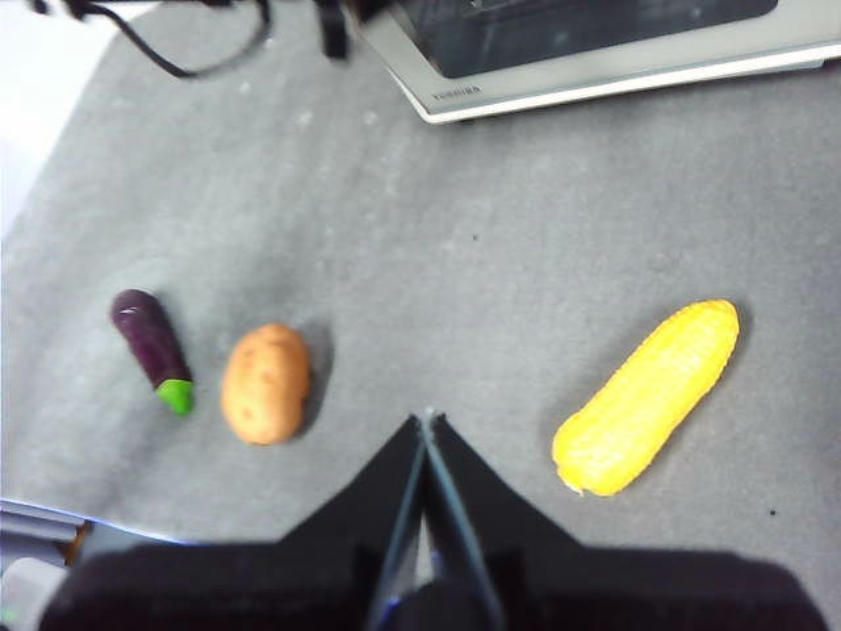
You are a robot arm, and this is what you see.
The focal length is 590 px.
Prompt: I'm aiming for the corn cob: left or right from here?
Response: right

Prompt: distance from camera to the corn cob (metres)? Number only.
Response: 0.306

